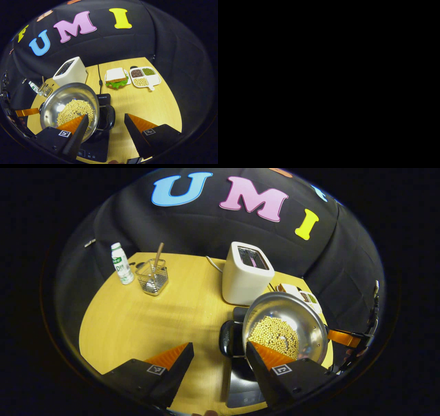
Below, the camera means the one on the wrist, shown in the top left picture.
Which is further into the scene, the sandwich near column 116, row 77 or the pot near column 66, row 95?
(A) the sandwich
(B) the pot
(A) the sandwich
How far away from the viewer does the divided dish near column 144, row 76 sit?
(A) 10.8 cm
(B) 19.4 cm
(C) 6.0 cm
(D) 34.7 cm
(D) 34.7 cm
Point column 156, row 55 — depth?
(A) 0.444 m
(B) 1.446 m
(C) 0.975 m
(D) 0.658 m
(D) 0.658 m
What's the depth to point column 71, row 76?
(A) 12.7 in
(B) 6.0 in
(A) 12.7 in
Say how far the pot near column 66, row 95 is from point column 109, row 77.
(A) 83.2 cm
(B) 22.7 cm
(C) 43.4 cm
(B) 22.7 cm
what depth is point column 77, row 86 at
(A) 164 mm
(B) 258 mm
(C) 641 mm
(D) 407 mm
(B) 258 mm
